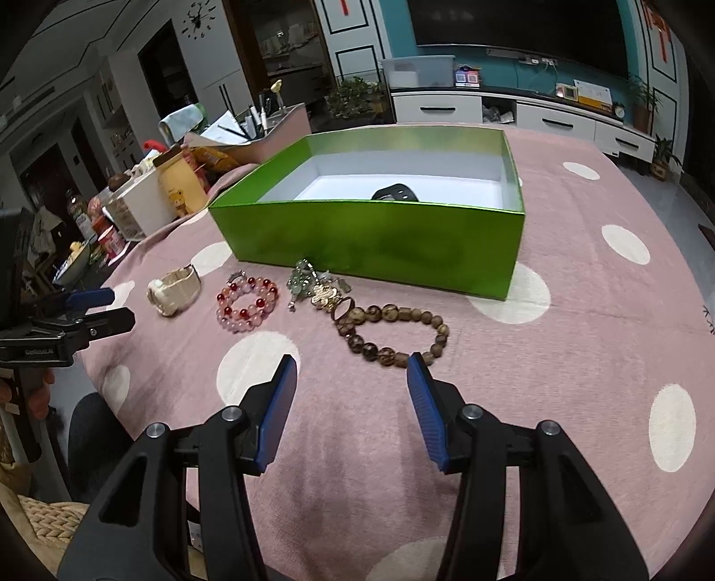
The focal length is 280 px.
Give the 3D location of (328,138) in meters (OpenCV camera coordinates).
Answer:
(-0.036, -0.215, 0.348)

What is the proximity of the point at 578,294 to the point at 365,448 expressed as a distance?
0.197 metres

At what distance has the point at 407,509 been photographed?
0.107m

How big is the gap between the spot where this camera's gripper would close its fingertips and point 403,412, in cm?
4.8

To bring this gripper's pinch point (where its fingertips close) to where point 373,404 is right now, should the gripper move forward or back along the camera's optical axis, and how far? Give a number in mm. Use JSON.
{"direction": "forward", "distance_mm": 26}

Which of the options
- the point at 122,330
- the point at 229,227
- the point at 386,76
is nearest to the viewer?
the point at 122,330

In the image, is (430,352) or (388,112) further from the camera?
(388,112)

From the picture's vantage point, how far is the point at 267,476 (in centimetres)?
13.2

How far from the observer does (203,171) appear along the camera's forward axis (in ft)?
1.656

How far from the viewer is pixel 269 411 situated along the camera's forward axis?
3.18 inches

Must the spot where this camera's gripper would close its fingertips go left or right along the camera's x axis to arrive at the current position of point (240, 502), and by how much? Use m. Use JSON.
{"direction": "left", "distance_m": 0.027}

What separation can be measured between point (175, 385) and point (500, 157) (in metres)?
0.420

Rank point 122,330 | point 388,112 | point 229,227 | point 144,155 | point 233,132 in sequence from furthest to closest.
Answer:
point 144,155
point 388,112
point 233,132
point 229,227
point 122,330

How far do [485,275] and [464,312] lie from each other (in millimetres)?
31

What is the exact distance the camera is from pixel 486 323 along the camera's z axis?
0.574 ft

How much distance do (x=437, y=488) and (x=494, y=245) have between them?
145 mm

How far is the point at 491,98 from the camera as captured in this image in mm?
1318

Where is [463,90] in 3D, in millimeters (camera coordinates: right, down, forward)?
(694, -1268, 1303)

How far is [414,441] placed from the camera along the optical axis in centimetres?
13.4

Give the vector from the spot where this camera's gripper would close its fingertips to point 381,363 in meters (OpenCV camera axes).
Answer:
(0.017, 0.009, 0.040)

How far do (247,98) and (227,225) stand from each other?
2.766 meters

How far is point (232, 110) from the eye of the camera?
222.9 cm

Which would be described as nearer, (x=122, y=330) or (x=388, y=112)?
(x=122, y=330)

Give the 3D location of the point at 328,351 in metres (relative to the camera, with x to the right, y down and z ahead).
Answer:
(-0.017, 0.042, 0.188)

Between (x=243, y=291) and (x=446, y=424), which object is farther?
(x=243, y=291)

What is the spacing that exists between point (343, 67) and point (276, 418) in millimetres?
2391

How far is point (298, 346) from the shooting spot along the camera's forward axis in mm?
197
